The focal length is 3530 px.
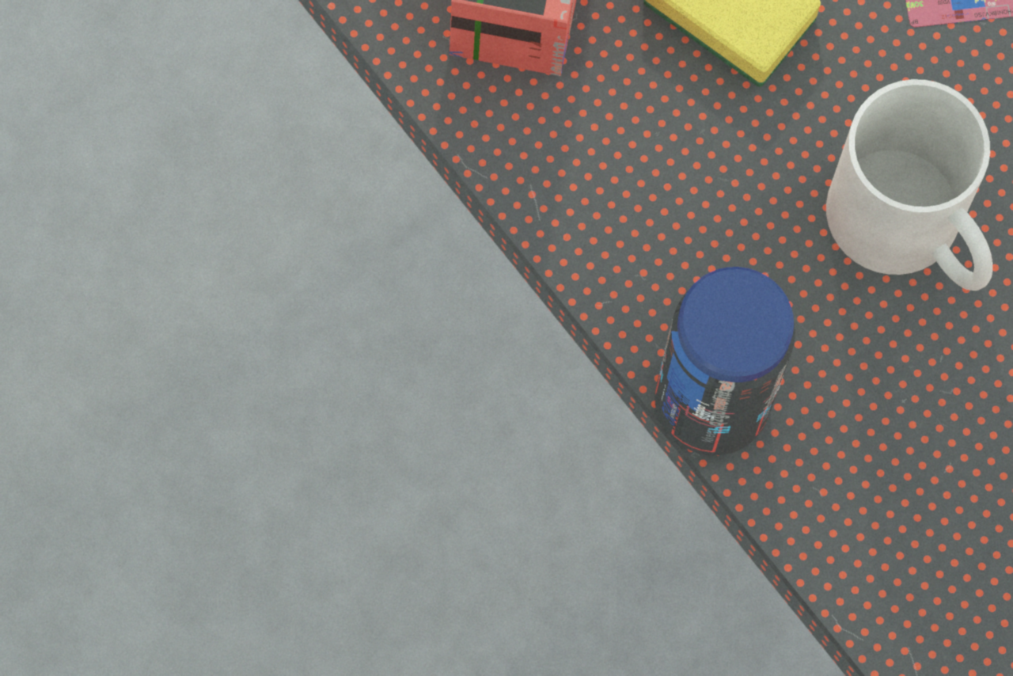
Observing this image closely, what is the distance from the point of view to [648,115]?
202.5cm

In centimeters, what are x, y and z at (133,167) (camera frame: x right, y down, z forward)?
(-31.7, -14.5, 300.4)

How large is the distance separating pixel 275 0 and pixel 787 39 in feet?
3.637

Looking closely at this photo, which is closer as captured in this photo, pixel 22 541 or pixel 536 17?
pixel 536 17

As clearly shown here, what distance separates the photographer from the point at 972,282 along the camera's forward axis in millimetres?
1945

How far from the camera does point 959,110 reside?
193.1 centimetres

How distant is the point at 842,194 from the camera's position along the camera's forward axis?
1952 mm

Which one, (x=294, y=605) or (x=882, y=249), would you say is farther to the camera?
(x=294, y=605)

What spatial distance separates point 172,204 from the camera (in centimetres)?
299.5

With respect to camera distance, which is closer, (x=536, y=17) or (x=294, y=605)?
(x=536, y=17)

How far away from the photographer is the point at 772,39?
6.603ft

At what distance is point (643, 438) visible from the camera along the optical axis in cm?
294.6

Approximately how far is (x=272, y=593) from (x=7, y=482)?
239 millimetres

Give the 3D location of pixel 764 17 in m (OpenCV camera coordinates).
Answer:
(0.147, -0.183, 2.017)

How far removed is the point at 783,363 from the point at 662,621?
3.537 ft

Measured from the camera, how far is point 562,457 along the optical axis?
2.939 metres

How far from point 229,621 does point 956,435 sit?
1048mm
